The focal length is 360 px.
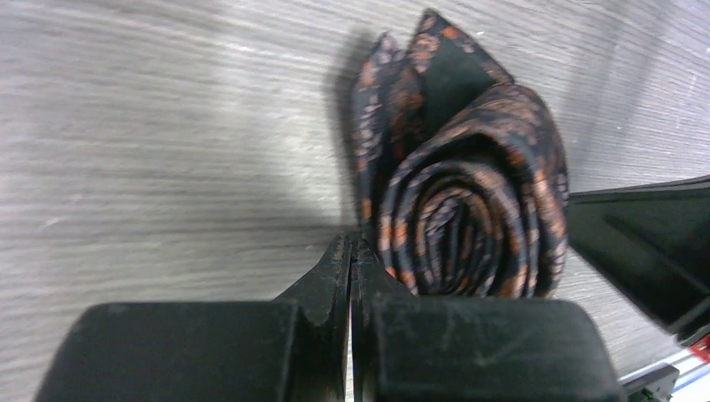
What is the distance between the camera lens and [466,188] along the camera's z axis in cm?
13.4

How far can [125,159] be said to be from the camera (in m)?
0.106

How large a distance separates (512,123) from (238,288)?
4.60 inches

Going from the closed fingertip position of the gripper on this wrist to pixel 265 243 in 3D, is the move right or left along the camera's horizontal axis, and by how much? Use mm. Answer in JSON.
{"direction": "left", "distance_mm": 31}

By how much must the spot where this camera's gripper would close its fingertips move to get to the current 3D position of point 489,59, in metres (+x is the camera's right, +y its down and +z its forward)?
(0.060, -0.080, 0.005)

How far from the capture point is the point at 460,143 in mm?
132

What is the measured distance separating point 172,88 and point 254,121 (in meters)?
0.026

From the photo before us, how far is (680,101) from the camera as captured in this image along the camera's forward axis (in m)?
0.253

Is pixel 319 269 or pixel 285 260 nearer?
pixel 319 269

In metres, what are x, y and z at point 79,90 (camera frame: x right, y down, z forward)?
(-0.074, -0.030, 0.096)

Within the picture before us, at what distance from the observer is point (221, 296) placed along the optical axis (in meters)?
0.132

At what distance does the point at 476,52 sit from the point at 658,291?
0.133 m

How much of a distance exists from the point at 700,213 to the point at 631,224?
0.077ft

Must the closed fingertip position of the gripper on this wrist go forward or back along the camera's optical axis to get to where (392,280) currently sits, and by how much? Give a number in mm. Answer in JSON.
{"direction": "back", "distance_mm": 53}

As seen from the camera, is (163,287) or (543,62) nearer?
(163,287)

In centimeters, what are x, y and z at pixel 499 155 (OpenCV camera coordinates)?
(5.2, -1.7, 12.9)

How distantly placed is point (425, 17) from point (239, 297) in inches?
5.06

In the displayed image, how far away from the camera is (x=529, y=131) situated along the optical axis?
0.428 ft

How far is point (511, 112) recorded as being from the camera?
13.2 cm

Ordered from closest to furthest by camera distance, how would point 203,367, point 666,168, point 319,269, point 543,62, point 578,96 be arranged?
point 203,367, point 319,269, point 543,62, point 578,96, point 666,168

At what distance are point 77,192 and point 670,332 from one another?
8.83 inches

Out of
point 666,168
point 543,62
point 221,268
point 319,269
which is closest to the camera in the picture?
point 319,269

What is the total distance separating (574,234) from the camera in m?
0.182

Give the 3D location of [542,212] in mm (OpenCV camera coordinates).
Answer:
(68, 3, 130)

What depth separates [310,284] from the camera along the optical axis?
93mm

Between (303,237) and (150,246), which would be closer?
(150,246)

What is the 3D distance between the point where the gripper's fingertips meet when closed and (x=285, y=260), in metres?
0.026
